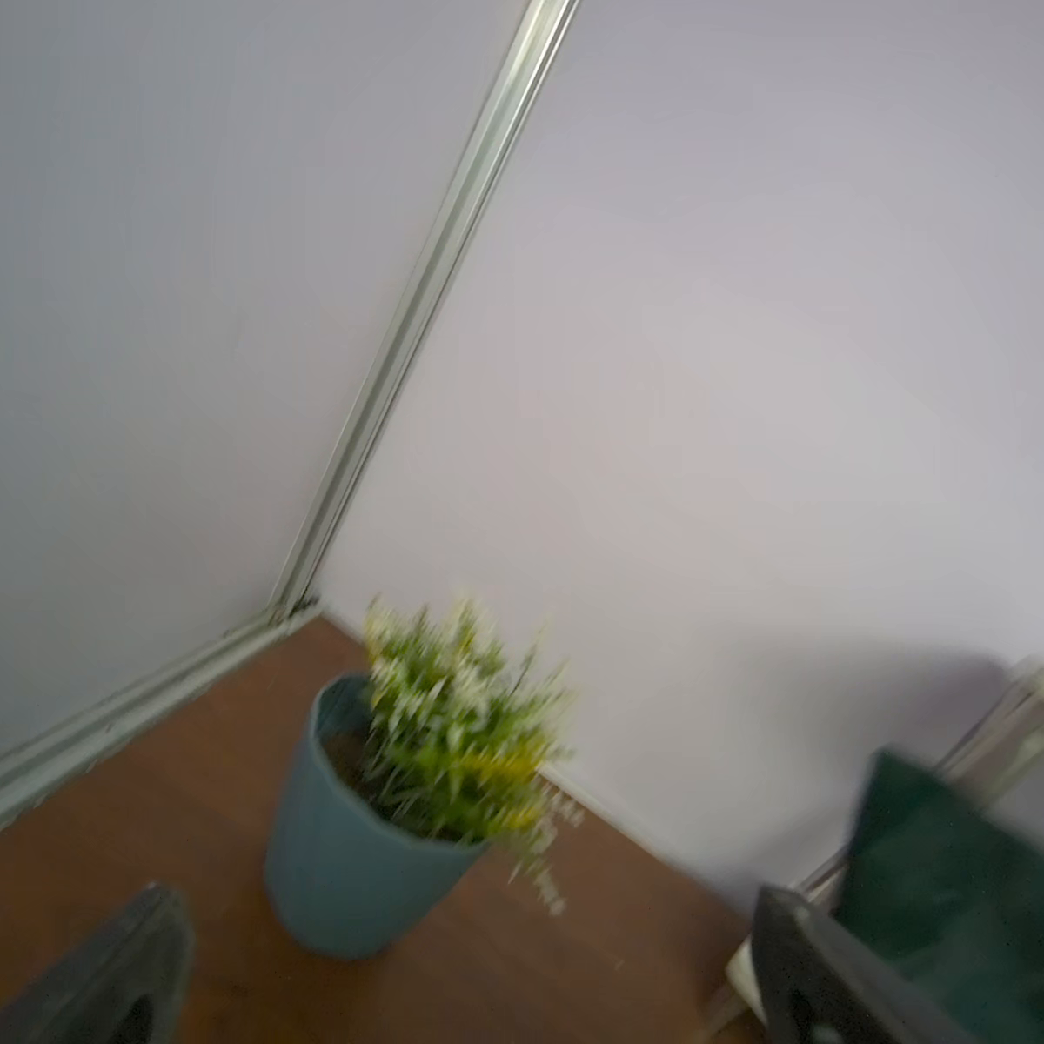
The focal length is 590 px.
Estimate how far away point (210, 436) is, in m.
0.40
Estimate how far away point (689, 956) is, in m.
0.51
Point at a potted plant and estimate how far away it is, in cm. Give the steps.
Pixel: (416, 785)
Opposite edges: (287, 781), (539, 776)
Span in the image = √((539 - 287)² + (781 - 776)²) = 252 px
Physical span ≈ 14.2 cm
Depth = focal length × physical span / span in the image = 590 × 14.2 / 252 = 33.2 cm
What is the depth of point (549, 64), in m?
0.51
